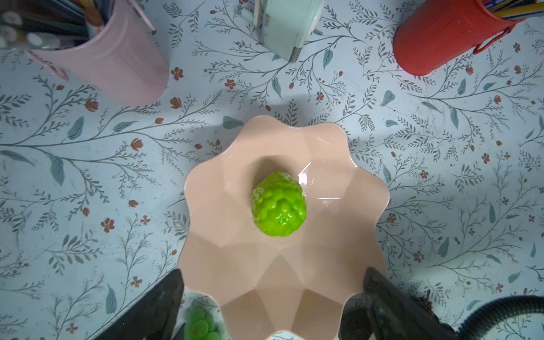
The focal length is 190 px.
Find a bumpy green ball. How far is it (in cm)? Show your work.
Position in the image: (278, 202)
Endpoints: (252, 204), (306, 204)
Size in pixels = 306 − 252 = 54 px
True size ≈ 6.2 cm
Depth = focal length × true size / size in pixels = 190 × 6.2 / 54 = 21.8 cm
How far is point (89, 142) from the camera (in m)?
0.252
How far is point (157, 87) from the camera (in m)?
0.251
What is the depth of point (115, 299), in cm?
24.8
